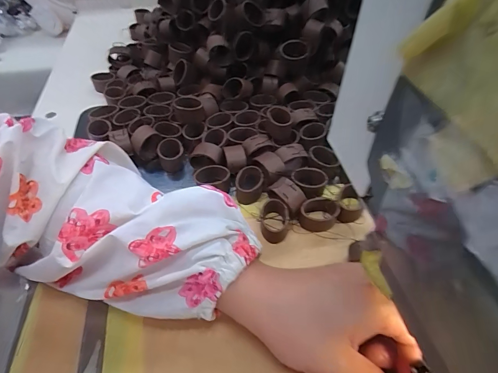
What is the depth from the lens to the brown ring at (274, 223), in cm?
26.2
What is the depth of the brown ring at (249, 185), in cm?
28.3
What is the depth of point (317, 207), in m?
0.255
